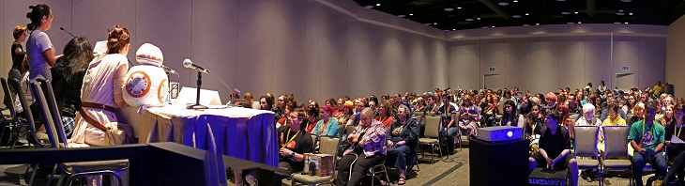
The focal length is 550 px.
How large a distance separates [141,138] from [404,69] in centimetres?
1914

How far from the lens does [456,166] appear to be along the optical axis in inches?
333

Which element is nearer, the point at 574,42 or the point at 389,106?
the point at 389,106

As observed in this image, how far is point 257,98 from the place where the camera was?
11.9 meters

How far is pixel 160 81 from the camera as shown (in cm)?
266

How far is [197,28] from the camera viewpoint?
10.2 metres

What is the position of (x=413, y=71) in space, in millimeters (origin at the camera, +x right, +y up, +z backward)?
(2865, 854, -22062)

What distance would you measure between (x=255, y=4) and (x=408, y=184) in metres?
6.19

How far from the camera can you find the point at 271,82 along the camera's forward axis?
1239cm

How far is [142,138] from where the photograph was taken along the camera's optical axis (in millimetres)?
2463

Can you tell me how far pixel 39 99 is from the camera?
7.65 ft

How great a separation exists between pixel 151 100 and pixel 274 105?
26.7 ft

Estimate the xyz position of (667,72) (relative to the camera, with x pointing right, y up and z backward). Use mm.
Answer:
(14183, 880, -23797)

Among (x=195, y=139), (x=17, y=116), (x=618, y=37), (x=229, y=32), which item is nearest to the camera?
(x=195, y=139)

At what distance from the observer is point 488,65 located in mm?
26500

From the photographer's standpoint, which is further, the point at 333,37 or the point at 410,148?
the point at 333,37

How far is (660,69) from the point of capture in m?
24.7

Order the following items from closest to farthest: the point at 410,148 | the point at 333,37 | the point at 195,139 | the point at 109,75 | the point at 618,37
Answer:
the point at 195,139 → the point at 109,75 → the point at 410,148 → the point at 333,37 → the point at 618,37

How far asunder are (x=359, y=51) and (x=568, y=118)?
1081 cm

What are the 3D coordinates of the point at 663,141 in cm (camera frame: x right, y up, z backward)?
(372, -56, -631)

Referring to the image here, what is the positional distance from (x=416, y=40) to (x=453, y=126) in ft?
42.1

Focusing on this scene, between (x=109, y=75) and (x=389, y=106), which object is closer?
(x=109, y=75)

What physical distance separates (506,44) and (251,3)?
17411mm
